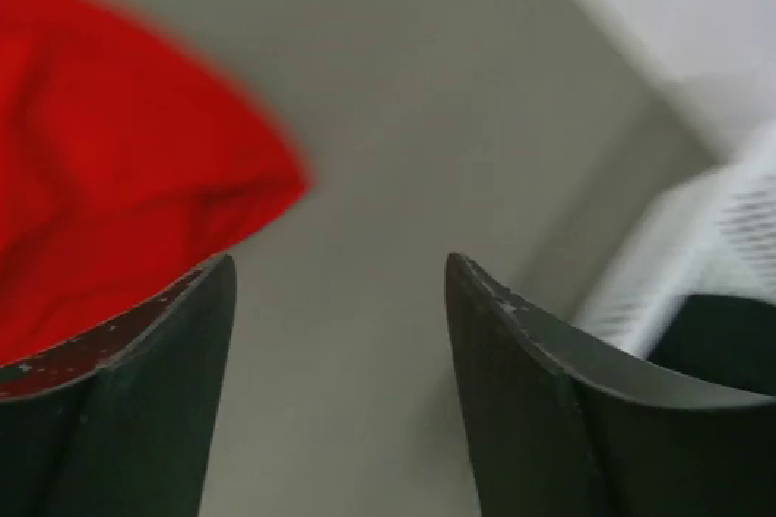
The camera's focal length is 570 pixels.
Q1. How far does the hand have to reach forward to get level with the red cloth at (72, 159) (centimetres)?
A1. Still 14.8 cm.

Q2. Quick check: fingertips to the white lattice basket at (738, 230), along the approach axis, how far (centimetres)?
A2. I'd say 18.2 cm.

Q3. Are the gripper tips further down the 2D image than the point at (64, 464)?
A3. No.

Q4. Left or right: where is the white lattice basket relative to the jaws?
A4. From what I can see, right.

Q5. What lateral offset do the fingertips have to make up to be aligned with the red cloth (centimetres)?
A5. It's 16.0 cm left.

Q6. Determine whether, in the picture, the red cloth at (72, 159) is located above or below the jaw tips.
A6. The red cloth at (72, 159) appears above the jaw tips in the picture.

